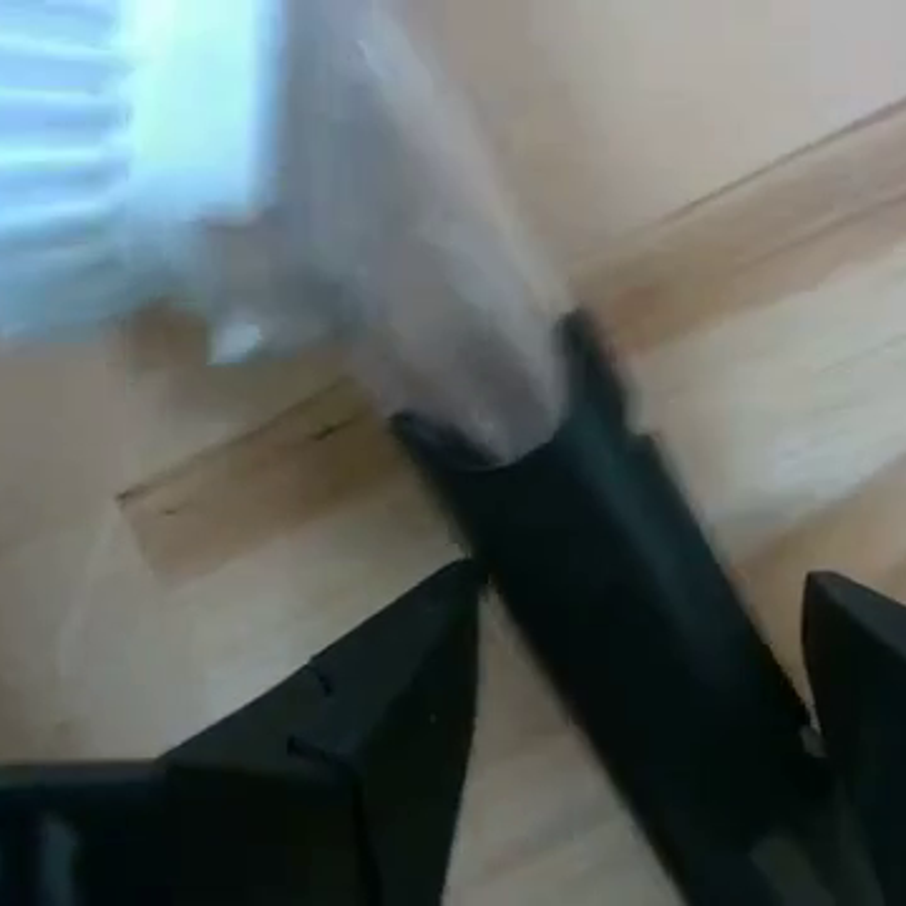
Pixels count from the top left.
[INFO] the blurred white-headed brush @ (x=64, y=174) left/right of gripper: left
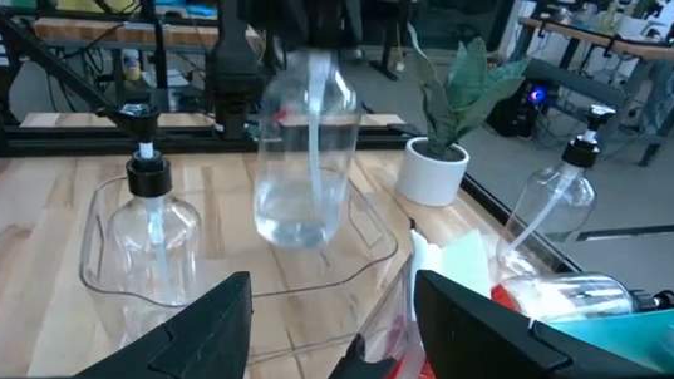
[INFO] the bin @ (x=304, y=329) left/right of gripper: left
